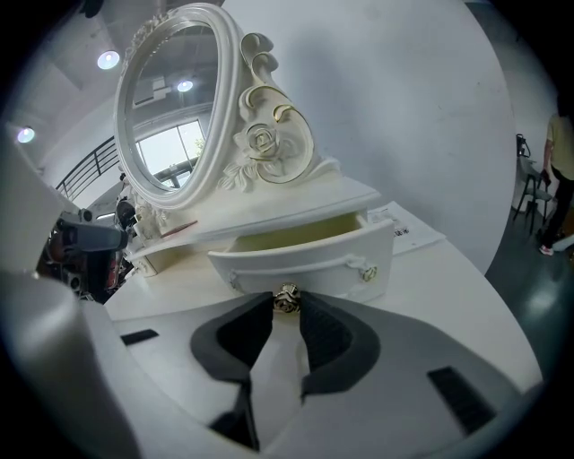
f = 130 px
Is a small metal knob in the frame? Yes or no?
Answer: yes
